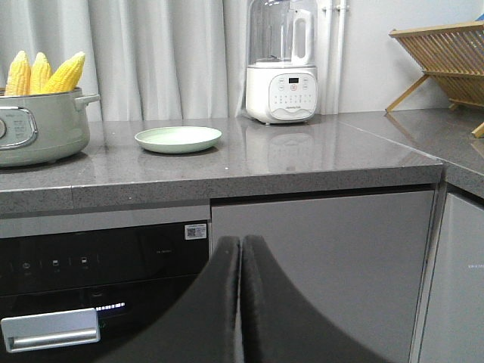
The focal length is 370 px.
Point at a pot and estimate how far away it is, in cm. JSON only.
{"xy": [44, 128], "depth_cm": 67.8}
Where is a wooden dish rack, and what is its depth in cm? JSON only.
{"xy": [448, 52], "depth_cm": 105.5}
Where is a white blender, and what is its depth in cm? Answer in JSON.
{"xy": [281, 87], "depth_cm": 104.2}
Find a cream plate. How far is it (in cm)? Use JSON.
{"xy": [197, 134], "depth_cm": 91.0}
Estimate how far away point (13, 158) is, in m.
0.665
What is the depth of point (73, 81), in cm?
73.9
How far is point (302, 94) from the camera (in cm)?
106.5
